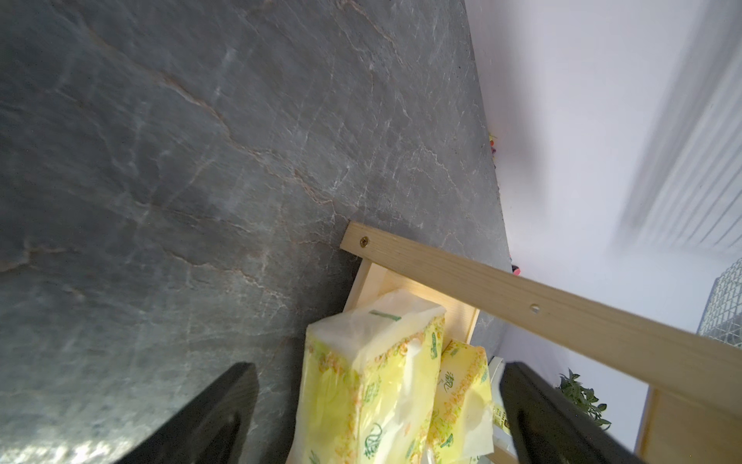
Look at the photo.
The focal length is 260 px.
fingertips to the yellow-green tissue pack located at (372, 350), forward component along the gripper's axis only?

1.0 in

